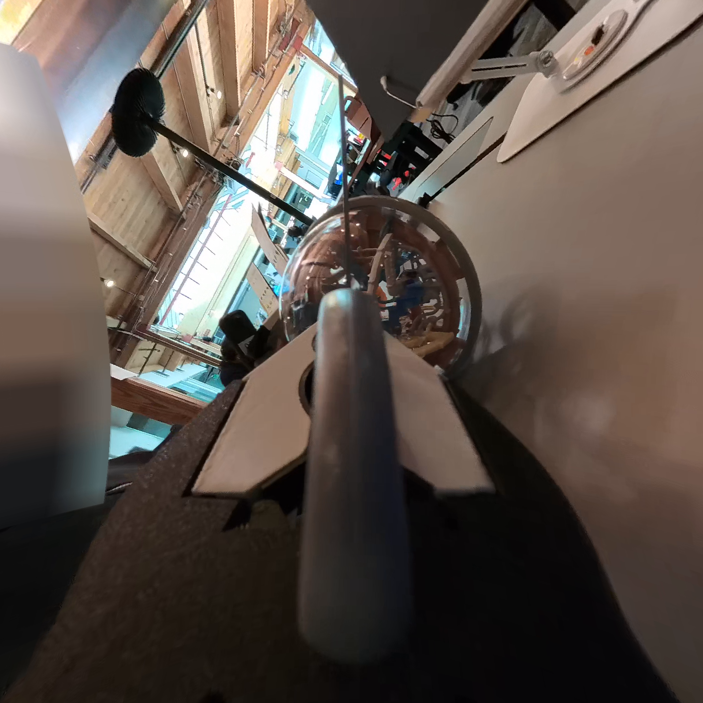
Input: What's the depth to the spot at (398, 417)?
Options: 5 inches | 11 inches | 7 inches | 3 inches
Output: 3 inches
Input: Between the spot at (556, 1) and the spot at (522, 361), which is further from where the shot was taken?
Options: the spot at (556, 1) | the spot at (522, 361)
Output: the spot at (556, 1)
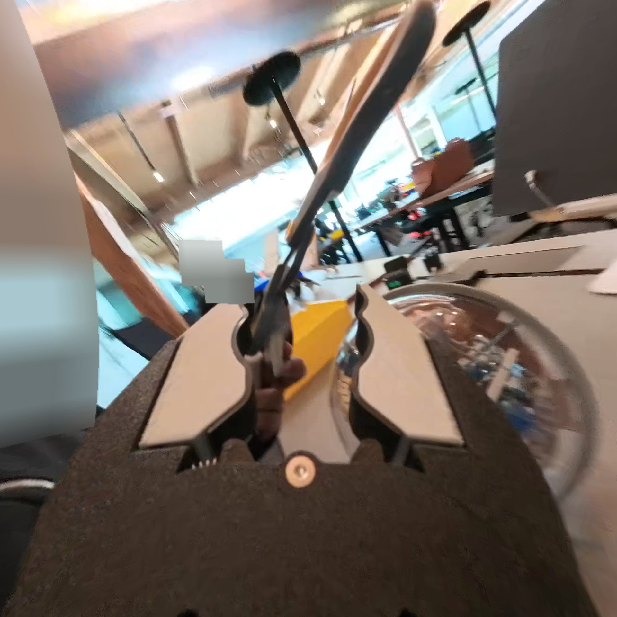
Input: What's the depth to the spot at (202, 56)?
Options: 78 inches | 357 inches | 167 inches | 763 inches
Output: 78 inches
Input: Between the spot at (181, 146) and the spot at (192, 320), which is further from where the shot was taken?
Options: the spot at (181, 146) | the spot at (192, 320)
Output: the spot at (181, 146)
